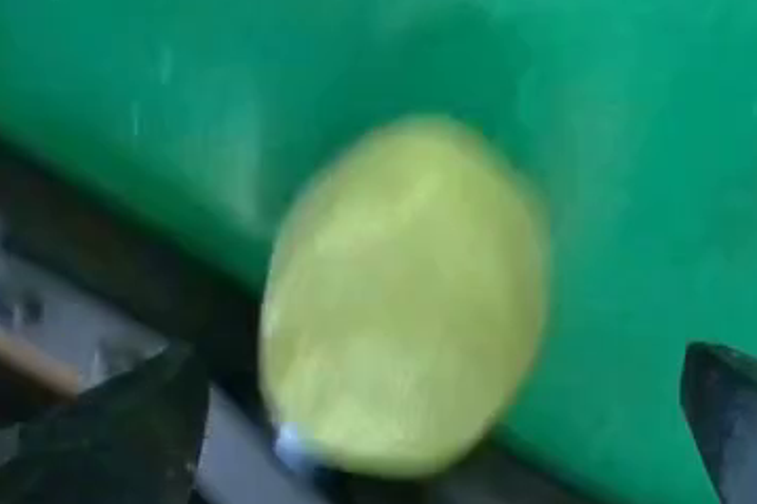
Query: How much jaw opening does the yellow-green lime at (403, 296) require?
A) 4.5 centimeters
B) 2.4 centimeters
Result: A) 4.5 centimeters
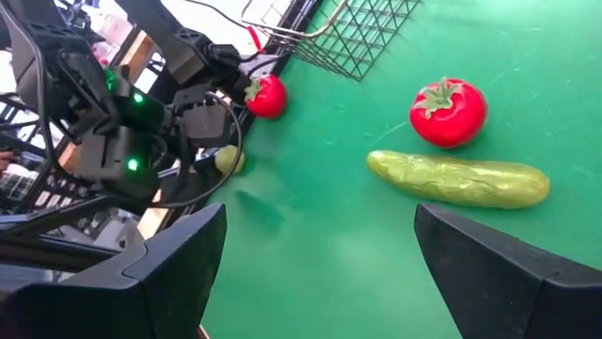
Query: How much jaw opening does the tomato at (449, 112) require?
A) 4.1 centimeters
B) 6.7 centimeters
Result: B) 6.7 centimeters
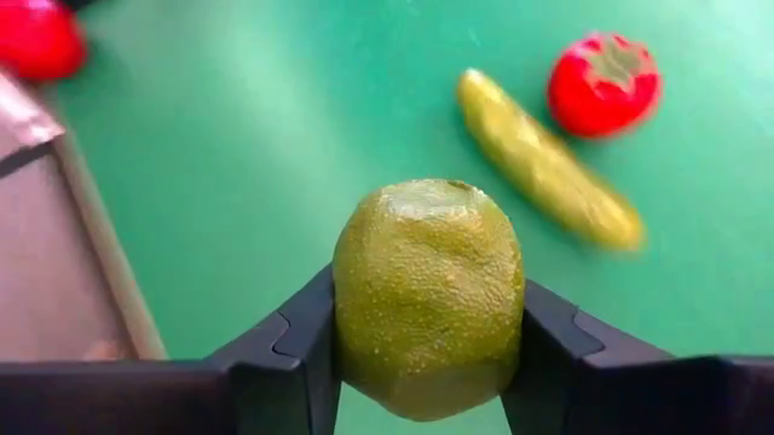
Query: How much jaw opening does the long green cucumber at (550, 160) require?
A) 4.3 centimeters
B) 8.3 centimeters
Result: A) 4.3 centimeters
